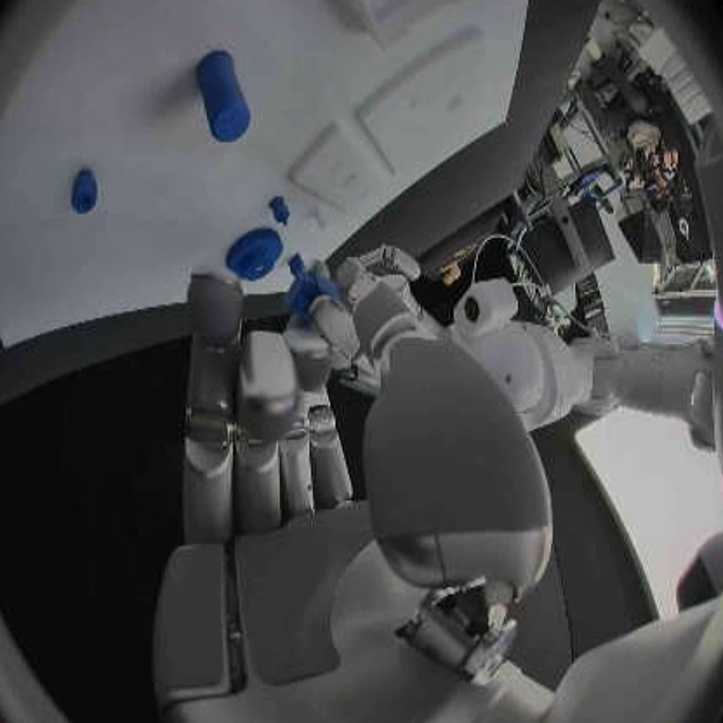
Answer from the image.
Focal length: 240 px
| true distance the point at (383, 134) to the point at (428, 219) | 28.9 cm |
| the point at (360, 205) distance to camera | 26.0 cm |
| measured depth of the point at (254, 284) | 28.6 cm |
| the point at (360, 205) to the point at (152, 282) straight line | 23.3 cm |
